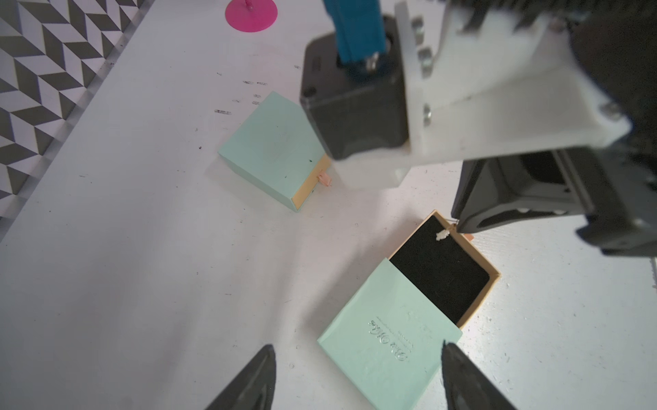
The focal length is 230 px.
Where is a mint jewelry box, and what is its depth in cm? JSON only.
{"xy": [382, 315], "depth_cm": 19.7}
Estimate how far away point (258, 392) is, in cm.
7.4
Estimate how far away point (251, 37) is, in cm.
34.2
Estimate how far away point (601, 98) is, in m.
0.06
